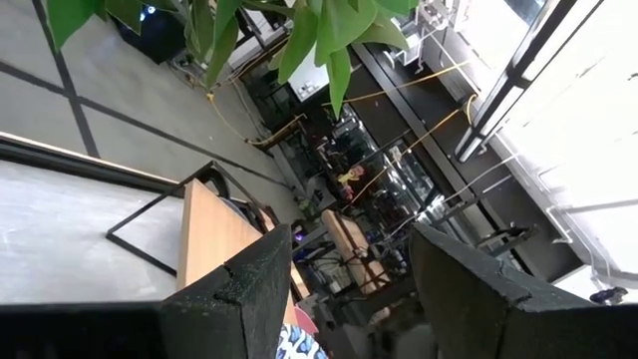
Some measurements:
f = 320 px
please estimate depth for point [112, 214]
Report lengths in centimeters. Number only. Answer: 45.4
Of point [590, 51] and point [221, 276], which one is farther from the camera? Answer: point [590, 51]
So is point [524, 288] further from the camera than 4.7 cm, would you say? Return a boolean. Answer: True
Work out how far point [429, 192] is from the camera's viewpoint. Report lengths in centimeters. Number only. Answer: 443.2
